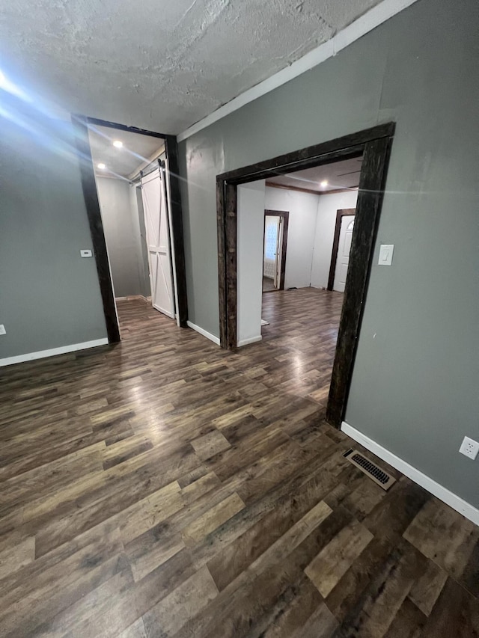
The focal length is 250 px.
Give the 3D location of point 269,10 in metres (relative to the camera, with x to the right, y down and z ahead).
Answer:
(0.17, -1.72, 1.37)

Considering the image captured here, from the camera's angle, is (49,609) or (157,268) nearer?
(49,609)

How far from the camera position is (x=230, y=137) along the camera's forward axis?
96.7 inches

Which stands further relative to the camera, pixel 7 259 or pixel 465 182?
pixel 7 259

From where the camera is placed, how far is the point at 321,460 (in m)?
1.67

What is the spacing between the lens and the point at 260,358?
3016 millimetres

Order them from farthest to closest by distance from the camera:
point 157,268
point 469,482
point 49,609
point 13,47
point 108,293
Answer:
1. point 157,268
2. point 108,293
3. point 13,47
4. point 469,482
5. point 49,609

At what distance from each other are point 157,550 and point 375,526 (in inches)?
44.2

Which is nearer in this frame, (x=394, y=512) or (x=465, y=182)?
(x=465, y=182)

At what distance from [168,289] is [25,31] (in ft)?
10.2

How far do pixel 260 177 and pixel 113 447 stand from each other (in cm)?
265

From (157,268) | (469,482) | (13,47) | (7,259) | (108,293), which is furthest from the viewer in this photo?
(157,268)

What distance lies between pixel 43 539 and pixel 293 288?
267 inches

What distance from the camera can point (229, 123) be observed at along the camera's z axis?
2436 millimetres

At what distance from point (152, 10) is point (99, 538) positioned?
113 inches

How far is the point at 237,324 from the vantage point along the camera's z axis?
3.24m

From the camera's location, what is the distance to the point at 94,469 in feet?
5.25

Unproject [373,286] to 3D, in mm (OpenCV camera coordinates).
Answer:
(846, -204, 1552)

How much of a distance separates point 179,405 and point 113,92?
2867 mm

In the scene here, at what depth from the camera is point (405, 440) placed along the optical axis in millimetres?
1561

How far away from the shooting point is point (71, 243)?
2936 mm

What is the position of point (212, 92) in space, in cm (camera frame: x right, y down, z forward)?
(-25, -204, 220)

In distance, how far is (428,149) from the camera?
122 cm
